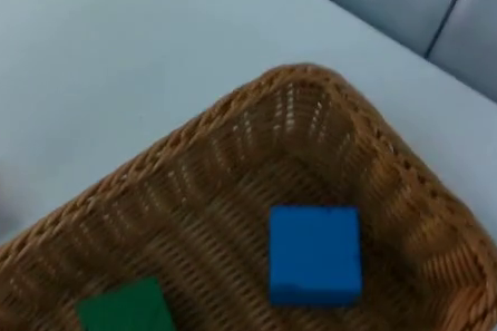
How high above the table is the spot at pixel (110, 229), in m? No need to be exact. 0.04
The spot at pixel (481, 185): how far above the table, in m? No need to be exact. 0.00
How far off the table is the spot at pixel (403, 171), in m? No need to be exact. 0.06
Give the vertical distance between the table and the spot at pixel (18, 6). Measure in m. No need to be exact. 0.00
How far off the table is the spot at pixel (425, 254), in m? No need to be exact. 0.03
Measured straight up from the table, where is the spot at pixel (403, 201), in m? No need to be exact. 0.05
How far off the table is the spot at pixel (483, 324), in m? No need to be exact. 0.06
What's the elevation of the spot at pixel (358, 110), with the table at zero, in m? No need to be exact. 0.06
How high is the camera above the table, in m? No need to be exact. 0.44
